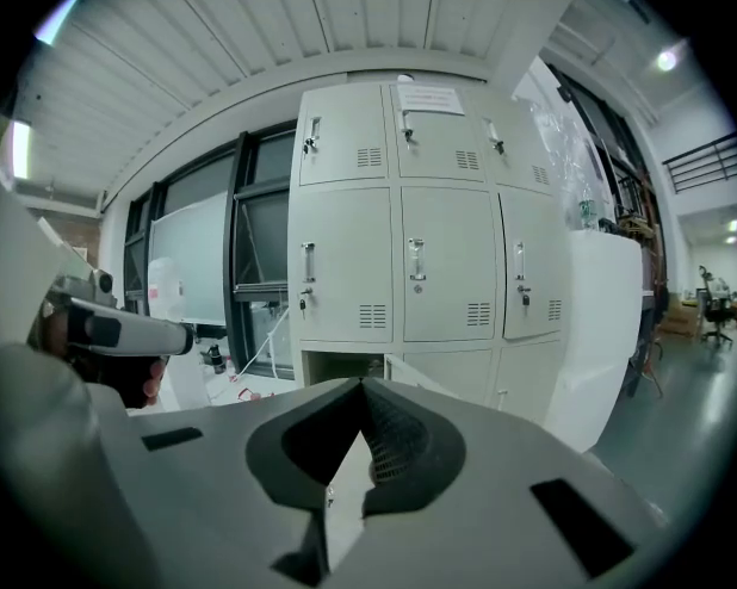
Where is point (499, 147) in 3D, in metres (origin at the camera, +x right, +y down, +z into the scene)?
(0.407, -0.452, 0.387)

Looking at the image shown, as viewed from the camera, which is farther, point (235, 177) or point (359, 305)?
point (235, 177)

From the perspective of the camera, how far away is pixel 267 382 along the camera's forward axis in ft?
4.031

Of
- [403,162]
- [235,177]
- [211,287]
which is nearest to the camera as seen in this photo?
[403,162]

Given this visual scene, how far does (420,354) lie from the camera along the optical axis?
468mm

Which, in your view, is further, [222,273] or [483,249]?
[222,273]

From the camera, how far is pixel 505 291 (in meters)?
0.439

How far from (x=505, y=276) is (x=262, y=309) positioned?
1689 mm

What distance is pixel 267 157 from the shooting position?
4.223 ft

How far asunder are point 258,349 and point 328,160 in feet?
5.509

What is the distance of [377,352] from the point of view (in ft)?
1.560

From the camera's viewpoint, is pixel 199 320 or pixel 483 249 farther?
pixel 199 320

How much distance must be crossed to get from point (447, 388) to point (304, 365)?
1.399ft

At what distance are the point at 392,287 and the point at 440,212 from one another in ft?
0.789

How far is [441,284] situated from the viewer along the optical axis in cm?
45.1

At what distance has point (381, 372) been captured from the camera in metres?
0.676

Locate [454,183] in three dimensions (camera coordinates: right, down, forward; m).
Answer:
(0.244, -0.311, 0.428)

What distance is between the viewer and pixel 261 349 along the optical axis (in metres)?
1.508

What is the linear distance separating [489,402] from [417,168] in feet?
2.409

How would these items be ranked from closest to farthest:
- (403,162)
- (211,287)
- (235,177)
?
(403,162), (235,177), (211,287)

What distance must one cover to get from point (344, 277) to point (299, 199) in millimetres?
262

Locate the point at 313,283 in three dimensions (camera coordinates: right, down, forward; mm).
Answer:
(-151, -31, 475)

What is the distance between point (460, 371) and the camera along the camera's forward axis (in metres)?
0.462
